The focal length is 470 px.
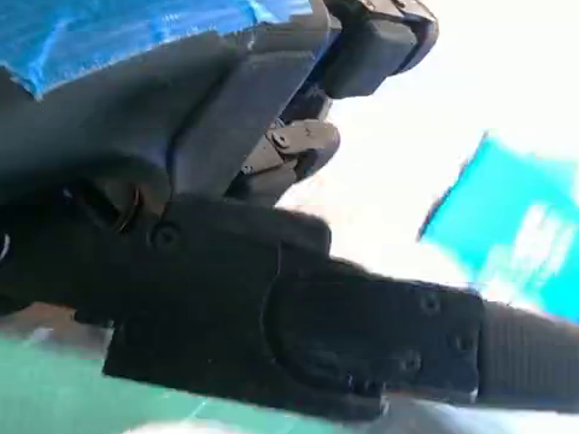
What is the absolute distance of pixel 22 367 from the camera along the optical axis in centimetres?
38.2

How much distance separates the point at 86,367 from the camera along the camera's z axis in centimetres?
42.3

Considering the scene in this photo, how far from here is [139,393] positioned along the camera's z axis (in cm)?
42.9

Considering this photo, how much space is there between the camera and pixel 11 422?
0.33 metres

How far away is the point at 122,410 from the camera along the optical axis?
15.65 inches

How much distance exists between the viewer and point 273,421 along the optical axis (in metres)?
0.50

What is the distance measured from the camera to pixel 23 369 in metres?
0.38
